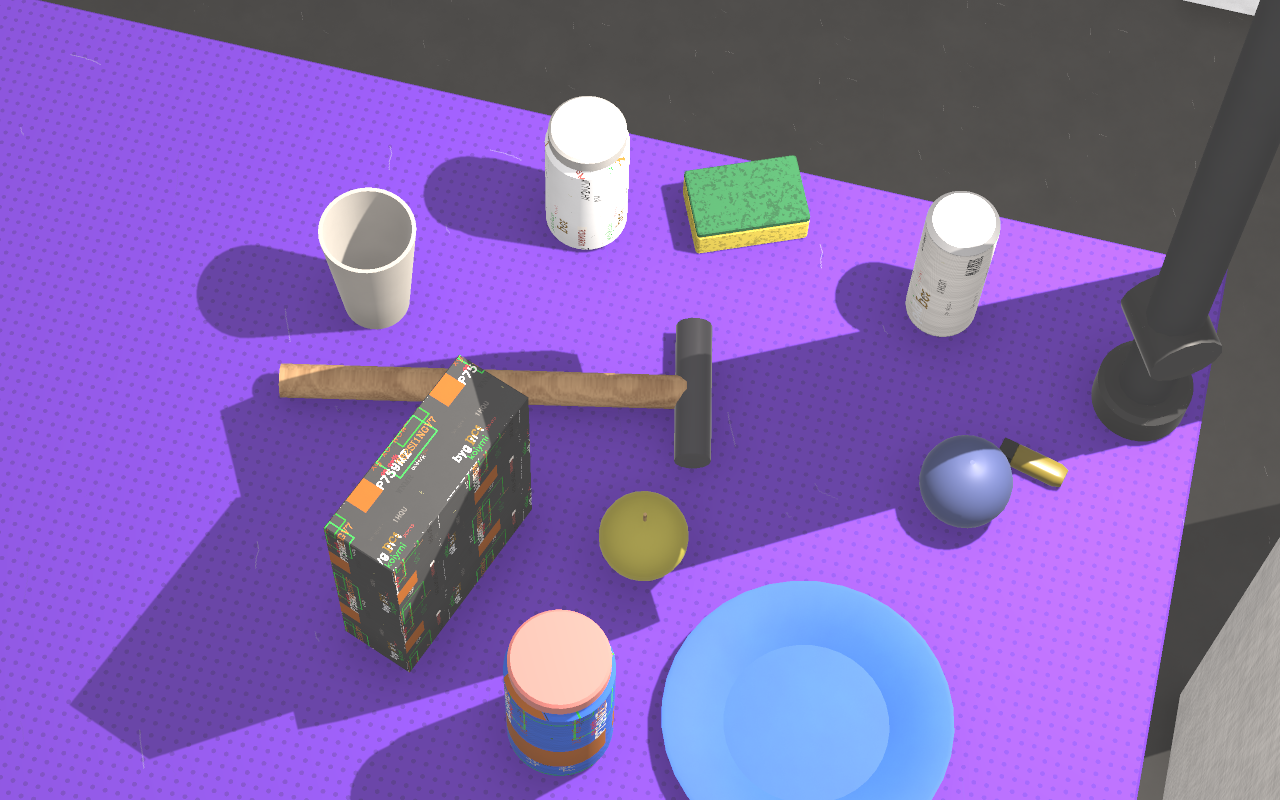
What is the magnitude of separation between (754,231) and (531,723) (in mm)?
452

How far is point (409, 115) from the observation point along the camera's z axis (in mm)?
2053

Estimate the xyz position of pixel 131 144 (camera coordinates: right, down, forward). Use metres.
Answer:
(-0.391, -0.197, 2.036)

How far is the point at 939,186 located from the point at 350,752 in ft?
4.769

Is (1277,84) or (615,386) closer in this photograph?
(1277,84)

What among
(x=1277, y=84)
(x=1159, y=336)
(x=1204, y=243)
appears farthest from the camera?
(x=1159, y=336)

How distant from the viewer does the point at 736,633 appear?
73.34 inches

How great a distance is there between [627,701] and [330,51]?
4.849 feet

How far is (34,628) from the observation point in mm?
1864

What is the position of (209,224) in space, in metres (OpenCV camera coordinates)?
(-0.327, -0.133, 2.007)

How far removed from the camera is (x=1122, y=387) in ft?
6.315

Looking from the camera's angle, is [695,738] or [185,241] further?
[185,241]

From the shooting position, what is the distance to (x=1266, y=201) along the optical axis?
3.085 metres

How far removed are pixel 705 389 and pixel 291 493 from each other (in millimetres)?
310

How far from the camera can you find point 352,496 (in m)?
1.708

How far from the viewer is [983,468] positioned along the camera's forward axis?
1863 millimetres

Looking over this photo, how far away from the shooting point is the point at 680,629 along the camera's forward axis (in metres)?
1.876
